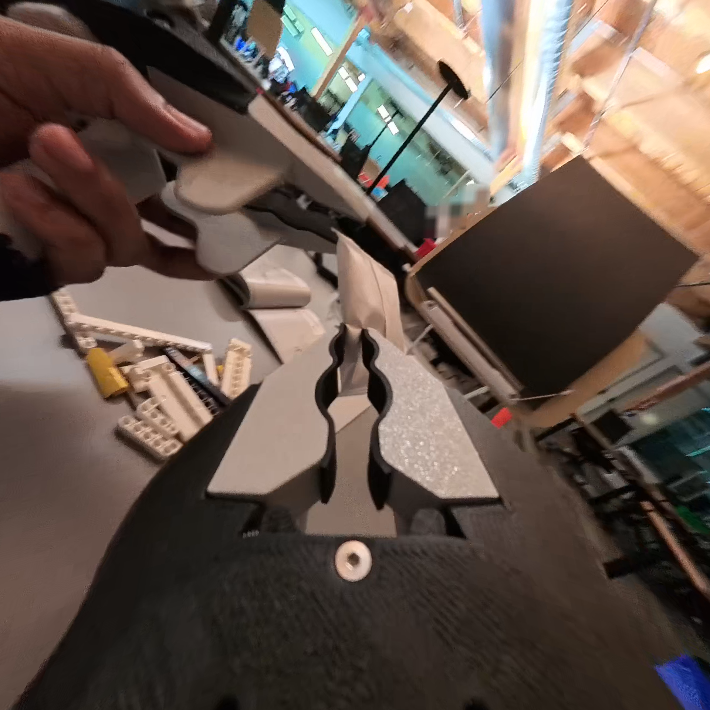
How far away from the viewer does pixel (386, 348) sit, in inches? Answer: About 4.5 in.
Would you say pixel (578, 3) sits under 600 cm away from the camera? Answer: Yes.
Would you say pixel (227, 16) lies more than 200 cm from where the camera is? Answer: No.
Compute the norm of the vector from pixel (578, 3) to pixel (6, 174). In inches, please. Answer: About 157.4 in.
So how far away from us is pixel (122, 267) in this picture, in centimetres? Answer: About 28.8 cm.
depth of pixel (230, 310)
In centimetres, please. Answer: About 35.8 cm.
